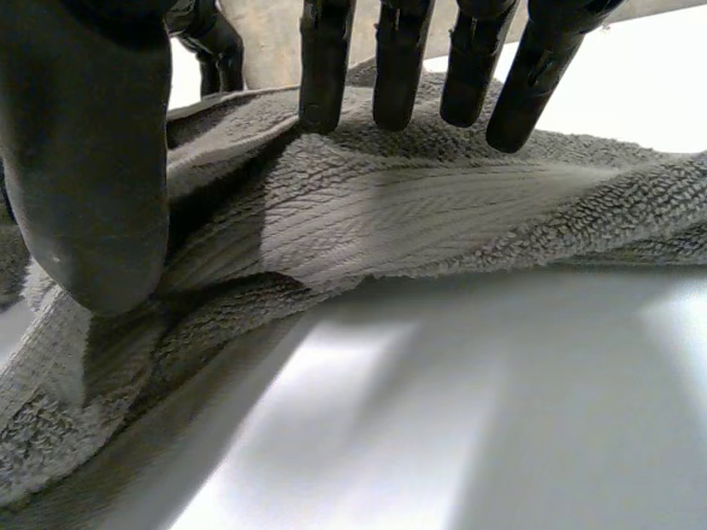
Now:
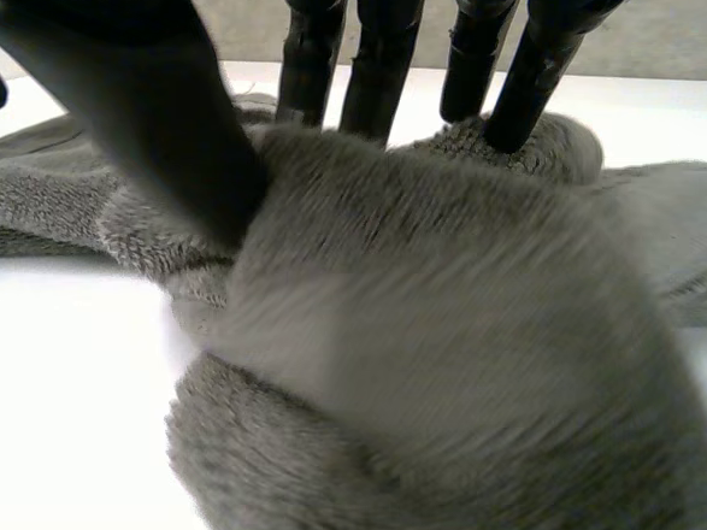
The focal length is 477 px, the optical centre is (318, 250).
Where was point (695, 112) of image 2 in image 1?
out of view
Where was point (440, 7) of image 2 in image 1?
out of view
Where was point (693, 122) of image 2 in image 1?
out of view
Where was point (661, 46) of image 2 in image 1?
out of view
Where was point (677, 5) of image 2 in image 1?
out of view
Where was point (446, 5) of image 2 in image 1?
out of view
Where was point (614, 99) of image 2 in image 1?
out of view
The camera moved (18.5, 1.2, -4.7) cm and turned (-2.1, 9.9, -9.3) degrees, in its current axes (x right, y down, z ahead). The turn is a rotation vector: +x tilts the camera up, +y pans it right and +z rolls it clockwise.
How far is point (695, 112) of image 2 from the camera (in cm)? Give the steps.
Match in image 1: out of view, so can't triangulate
Depth by eye ≈ 46.1 cm
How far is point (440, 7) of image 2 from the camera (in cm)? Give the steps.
Match in image 1: out of view, so can't triangulate
Depth by eye ≈ 62.1 cm
